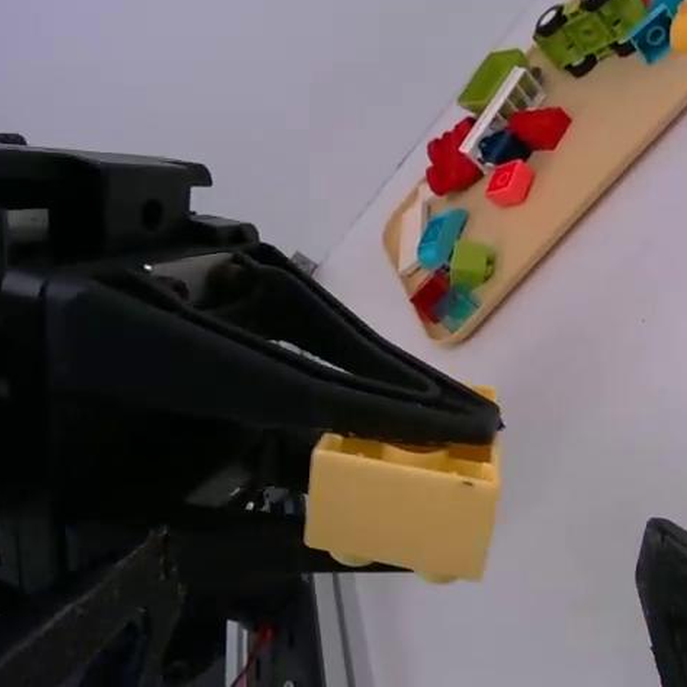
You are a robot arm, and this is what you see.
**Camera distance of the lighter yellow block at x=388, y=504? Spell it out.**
Ten centimetres

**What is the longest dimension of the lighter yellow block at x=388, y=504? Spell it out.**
Three centimetres

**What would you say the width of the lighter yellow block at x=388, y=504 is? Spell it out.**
Two centimetres

